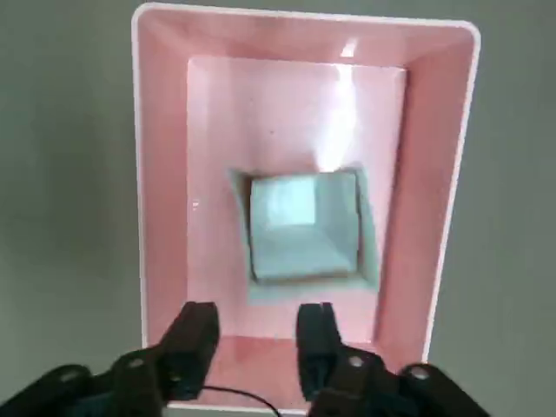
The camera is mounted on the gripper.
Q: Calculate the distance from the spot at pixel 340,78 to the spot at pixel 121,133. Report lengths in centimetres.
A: 22.8
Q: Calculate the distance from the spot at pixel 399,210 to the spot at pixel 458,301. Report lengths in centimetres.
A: 13.6
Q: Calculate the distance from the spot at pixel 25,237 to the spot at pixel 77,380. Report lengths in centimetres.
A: 35.5
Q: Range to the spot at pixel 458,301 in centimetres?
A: 37.7
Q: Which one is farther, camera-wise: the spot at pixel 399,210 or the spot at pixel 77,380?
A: spot at pixel 399,210
